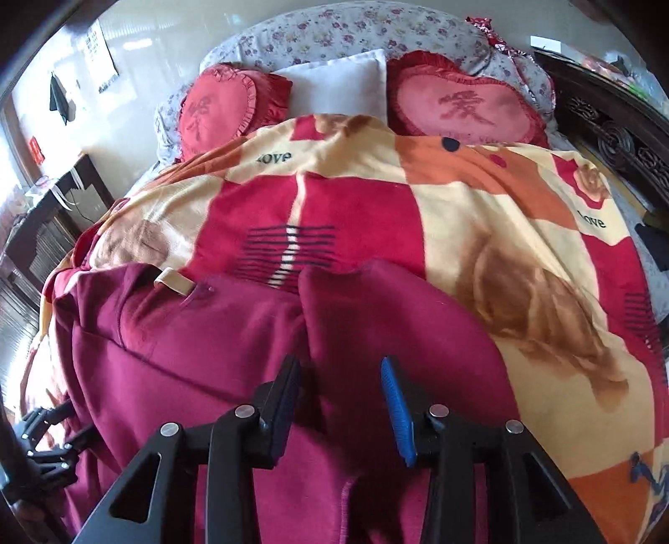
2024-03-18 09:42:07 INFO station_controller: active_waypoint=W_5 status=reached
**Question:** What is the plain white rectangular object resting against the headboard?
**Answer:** It is a white pillow.

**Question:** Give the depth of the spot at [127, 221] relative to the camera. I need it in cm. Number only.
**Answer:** 28.9

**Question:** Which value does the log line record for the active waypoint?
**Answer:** W_5

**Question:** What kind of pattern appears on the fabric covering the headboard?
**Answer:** The fabric has a small floral print on a pale background.

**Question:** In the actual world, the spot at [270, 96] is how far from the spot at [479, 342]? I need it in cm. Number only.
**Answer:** 57.2

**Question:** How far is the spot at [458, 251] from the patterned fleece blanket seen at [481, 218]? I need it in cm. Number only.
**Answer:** 5.7

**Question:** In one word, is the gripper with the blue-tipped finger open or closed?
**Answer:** Open

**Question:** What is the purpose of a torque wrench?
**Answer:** A torque wrench is used to tighten a fastener to a specified torque.

